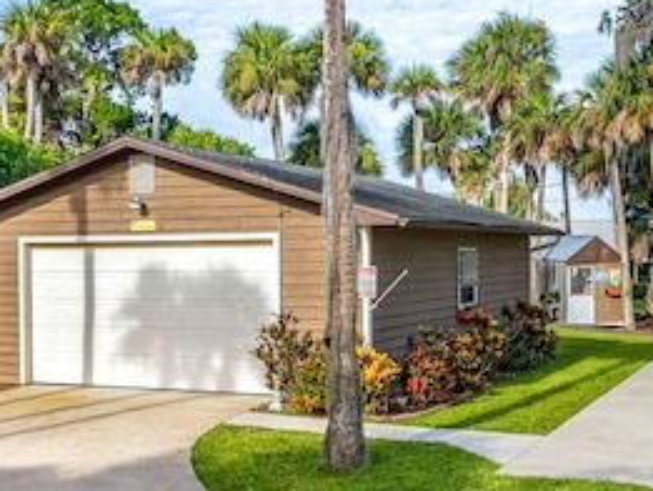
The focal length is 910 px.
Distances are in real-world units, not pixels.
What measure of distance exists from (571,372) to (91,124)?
29.4 metres

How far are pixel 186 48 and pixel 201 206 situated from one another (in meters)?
28.1

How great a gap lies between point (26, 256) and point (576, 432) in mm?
8798

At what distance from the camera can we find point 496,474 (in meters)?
8.00

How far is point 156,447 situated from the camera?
9.58 meters

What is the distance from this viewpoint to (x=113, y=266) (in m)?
13.9

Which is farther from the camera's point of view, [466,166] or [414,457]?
[466,166]

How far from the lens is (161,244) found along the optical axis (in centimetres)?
1354

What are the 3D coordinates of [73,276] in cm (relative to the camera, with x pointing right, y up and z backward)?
(-381, -48, -1413)

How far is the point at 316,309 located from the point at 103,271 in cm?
361

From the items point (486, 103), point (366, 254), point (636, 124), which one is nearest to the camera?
point (366, 254)

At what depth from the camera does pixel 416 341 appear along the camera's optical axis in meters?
13.2

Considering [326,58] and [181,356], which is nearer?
[326,58]

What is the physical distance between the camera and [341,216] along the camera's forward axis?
8.08 m

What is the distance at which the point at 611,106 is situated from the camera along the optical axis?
81.5 feet

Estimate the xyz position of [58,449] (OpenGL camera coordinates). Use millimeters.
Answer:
(-2739, -2107, -9562)

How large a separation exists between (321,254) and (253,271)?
1.19m

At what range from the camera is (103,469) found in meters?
8.61

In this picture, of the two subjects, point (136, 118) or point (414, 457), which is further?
point (136, 118)

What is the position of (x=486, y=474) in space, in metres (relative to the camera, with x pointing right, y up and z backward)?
(1.44, -2.05, -8.01)

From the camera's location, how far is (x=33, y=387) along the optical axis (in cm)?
1405

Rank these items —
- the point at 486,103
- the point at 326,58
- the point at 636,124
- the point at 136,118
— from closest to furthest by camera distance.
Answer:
the point at 326,58 < the point at 636,124 < the point at 486,103 < the point at 136,118

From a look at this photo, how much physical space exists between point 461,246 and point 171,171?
17.5 ft
